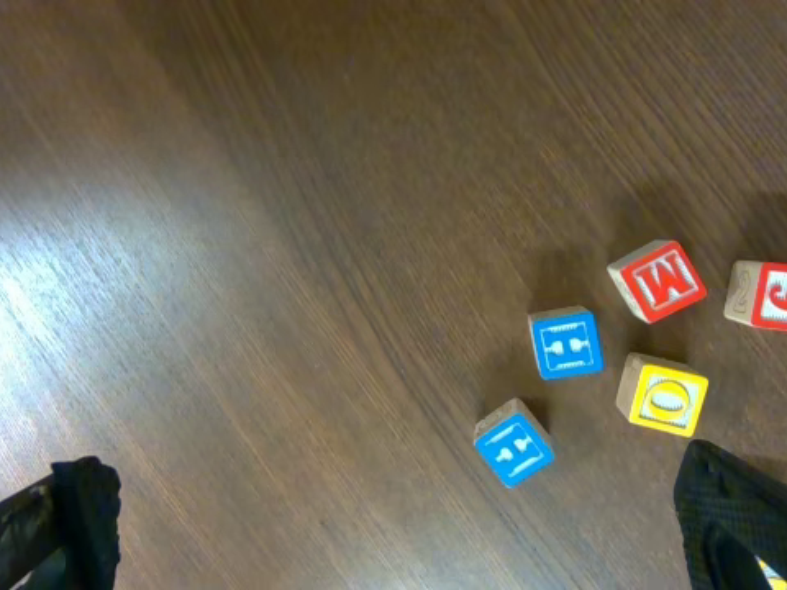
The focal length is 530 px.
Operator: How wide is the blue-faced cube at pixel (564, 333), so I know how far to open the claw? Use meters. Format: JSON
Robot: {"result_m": 0.031}
